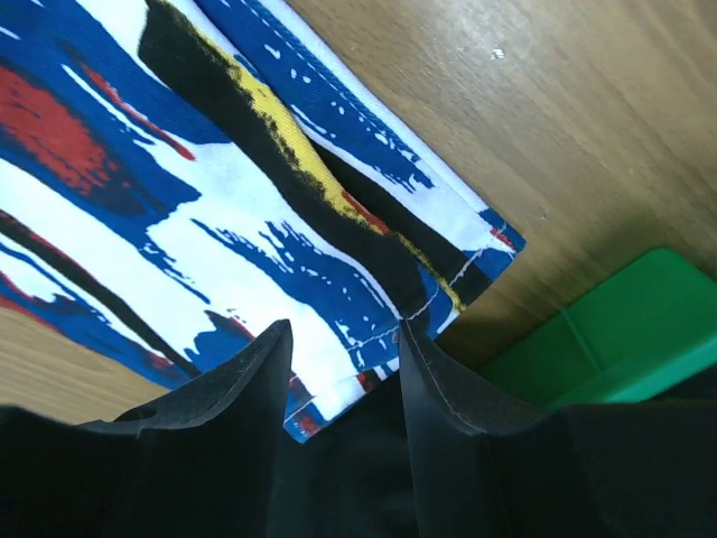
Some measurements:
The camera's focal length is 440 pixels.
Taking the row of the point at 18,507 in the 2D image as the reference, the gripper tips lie above it.
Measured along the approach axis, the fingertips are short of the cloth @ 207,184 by 2.2 inches.
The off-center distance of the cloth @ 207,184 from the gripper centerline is 2.1 inches to the left.
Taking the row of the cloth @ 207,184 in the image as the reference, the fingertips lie below it.
